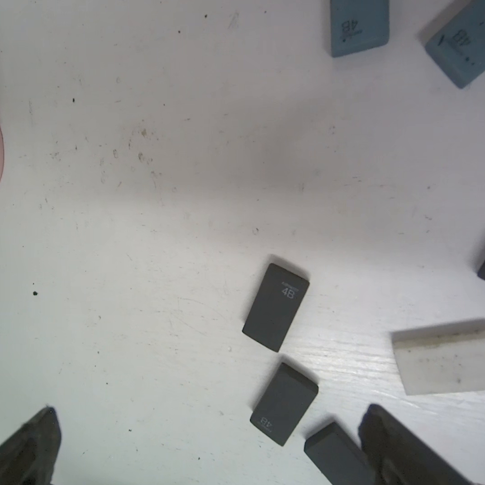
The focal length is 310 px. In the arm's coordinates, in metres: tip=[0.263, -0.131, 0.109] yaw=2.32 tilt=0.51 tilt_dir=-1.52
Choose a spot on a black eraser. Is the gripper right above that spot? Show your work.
Black eraser: at (284, 286)
Spot straight below the gripper: (273, 318)
Offset right in the picture ≈ 0.006 m
Offset up in the picture ≈ 0.018 m
Picture right, in the arm's axes = (cos(yaw), sin(yaw)) = (cos(2.32), sin(2.32)) = (-0.681, 0.732)
Picture up, in the arm's axes = (-sin(yaw), cos(yaw)) = (-0.732, -0.681)
Move = offset right * picture right + offset up * picture up = 0.006 * (-0.681, 0.732) + 0.018 * (-0.732, -0.681) = (-0.017, -0.008) m
Goal = tip + move = (0.263, -0.131) + (-0.017, -0.008) = (0.246, -0.139) m
Distance to move = sqrt((-0.017)^2 + (-0.008)^2) = 0.019 m
Lined up (within 0.02 m)? 0.019 < 0.02, so yes
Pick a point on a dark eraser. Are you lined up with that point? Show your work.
Dark eraser: at (290, 394)
Spot straight below the gripper: (273, 318)
Offset right in the picture ≈ 0.011 m
Offset up in the picture ≈ -0.044 m
Picture right, in the arm's axes = (cos(yaw), sin(yaw)) = (cos(2.32), sin(2.32)) = (-0.681, 0.732)
Picture up, in the arm's axes = (-sin(yaw), cos(yaw)) = (-0.732, -0.681)
Move = offset right * picture right + offset up * picture up = 0.011 * (-0.681, 0.732) + (-0.044) * (-0.732, -0.681) = (0.025, 0.038) m
Goal = tip + move = (0.263, -0.131) + (0.025, 0.038) = (0.288, -0.093) m
Distance to move = sqrt(0.025^2 + 0.038^2) = 0.045 m
Lined up (within 0.02 m)? 0.045 >= 0.02, so no
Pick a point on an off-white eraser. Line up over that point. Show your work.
Off-white eraser: at (444, 363)
Spot straight below the gripper: (273, 318)
Offset right in the picture ≈ 0.084 m
Offset up in the picture ≈ -0.010 m
Picture right, in the arm's axes = (cos(yaw), sin(yaw)) = (cos(2.32), sin(2.32)) = (-0.681, 0.732)
Picture up, in the arm's axes = (-sin(yaw), cos(yaw)) = (-0.732, -0.681)
Move = offset right * picture right + offset up * picture up = 0.084 * (-0.681, 0.732) + (-0.010) * (-0.732, -0.681) = (-0.050, 0.068) m
Goal = tip + move = (0.263, -0.131) + (-0.050, 0.068) = (0.213, -0.063) m
Distance to move = sqrt((-0.050)^2 + 0.068^2) = 0.084 m
Lined up before the move (within 0.02 m)? 0.084 >= 0.02, so no
